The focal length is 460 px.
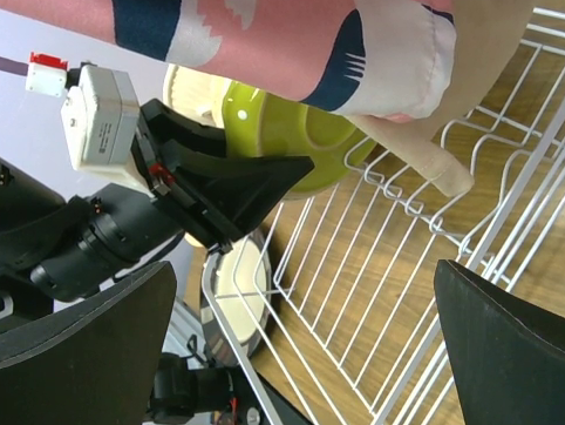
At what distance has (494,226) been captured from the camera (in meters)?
0.265

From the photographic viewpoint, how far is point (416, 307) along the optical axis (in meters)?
0.436

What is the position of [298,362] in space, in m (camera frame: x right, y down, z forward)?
(0.020, 0.188, 0.580)

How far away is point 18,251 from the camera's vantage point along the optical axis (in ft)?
0.962

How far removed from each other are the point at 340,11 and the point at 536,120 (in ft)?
0.921

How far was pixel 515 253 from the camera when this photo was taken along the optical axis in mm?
332

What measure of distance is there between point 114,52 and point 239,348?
581mm

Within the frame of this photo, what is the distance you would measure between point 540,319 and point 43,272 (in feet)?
1.021

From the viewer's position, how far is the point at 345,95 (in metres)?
0.145

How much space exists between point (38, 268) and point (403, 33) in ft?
0.911

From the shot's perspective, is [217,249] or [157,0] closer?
[157,0]

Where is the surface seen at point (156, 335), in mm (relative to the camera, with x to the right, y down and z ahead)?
(-37, 36, 138)

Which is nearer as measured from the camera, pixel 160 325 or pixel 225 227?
pixel 160 325

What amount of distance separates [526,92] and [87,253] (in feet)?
1.183

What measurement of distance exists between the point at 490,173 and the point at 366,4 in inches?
11.21

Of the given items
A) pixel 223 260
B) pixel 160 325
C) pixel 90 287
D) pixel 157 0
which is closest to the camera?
pixel 157 0

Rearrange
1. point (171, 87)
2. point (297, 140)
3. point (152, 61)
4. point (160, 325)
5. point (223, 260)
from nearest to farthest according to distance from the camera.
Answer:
point (160, 325), point (297, 140), point (171, 87), point (223, 260), point (152, 61)

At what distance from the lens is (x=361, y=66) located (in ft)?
0.473

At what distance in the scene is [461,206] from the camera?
0.411 metres

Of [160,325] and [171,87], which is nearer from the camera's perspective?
[160,325]

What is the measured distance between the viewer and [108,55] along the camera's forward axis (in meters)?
0.817

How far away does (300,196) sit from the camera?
16.55 inches

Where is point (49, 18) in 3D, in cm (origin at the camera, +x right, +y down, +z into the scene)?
(-5.1, -4.3, 10.5)
